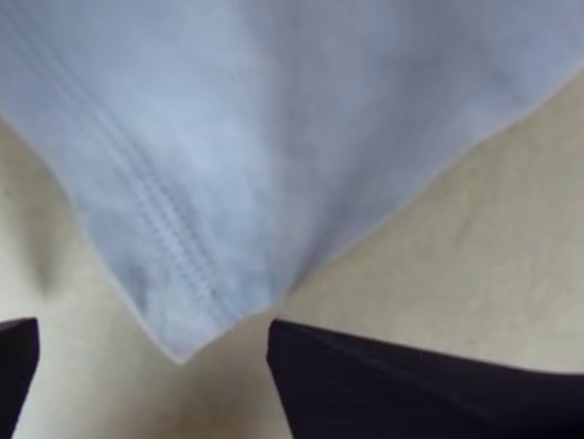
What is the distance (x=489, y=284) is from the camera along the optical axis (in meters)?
0.153

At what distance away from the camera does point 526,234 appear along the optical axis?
0.147 meters

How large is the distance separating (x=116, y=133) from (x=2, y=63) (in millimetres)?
27

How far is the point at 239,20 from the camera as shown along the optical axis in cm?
9.2

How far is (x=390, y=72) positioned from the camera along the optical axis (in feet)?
0.351

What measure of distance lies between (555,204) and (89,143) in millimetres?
133

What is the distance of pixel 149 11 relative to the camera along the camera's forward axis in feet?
0.283

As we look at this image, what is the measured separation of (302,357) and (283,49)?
0.059m

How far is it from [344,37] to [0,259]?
0.090 m

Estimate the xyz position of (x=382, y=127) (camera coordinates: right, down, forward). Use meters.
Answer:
(0.021, -0.020, 0.113)

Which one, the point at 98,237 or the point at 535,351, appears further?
the point at 535,351

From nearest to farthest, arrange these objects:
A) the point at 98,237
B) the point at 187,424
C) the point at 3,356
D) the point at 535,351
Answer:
the point at 3,356 → the point at 98,237 → the point at 187,424 → the point at 535,351

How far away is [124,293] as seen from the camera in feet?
0.383

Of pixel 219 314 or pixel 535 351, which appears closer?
pixel 219 314

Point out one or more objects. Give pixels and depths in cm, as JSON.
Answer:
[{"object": "cloth", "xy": [182, 325], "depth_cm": 12.7}]

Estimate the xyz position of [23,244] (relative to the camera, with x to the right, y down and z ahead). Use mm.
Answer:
(-59, 6, 103)

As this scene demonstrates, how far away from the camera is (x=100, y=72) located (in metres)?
0.089

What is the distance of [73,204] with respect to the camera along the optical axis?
3.99 inches
